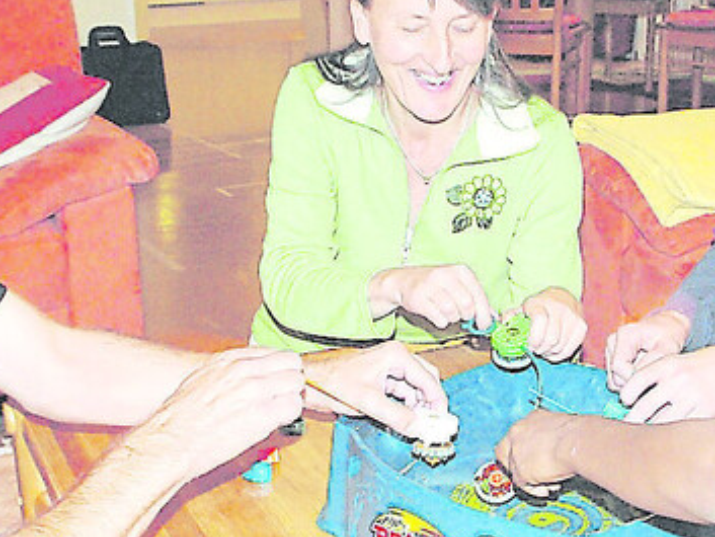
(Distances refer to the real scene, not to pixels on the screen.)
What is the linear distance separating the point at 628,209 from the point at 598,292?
24 centimetres

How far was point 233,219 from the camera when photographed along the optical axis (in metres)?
5.32

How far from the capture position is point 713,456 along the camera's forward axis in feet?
3.60

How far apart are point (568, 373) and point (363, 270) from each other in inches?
22.7

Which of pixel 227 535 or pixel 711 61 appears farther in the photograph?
pixel 711 61

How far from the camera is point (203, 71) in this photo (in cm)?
902

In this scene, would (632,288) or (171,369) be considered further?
(632,288)

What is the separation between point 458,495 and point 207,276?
3152 mm

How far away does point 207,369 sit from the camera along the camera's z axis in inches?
58.2

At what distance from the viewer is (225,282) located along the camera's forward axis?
4.55 m

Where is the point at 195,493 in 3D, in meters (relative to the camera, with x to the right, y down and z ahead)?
(-0.20, 0.28, 1.65)

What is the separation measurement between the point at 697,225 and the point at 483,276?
1.02 meters

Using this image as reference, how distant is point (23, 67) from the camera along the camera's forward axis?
401 centimetres

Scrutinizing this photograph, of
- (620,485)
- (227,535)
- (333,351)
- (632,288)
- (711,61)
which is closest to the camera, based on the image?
(620,485)

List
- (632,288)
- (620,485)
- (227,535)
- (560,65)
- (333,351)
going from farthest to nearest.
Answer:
(560,65)
(632,288)
(333,351)
(227,535)
(620,485)

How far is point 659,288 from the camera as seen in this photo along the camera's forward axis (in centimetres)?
301

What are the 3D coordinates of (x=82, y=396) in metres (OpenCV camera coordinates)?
(-0.37, 0.17, 1.76)

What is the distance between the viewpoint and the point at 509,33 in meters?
6.58

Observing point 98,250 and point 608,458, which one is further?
point 98,250

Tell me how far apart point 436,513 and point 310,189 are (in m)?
0.91

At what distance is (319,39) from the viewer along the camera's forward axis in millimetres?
9927

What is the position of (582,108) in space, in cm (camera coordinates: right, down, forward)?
(128, -91, 724)

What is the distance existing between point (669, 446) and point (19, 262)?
99.3 inches
